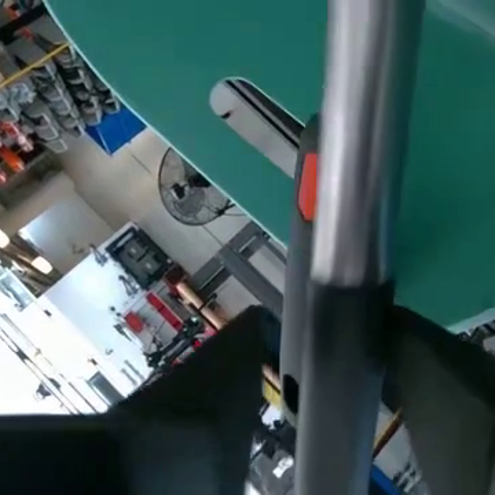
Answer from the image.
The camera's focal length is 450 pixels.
**Question:** you're the gripper. is the handle at (333, 343) less than 3 centimetres from your fingertips? Return a boolean.
**Answer:** True

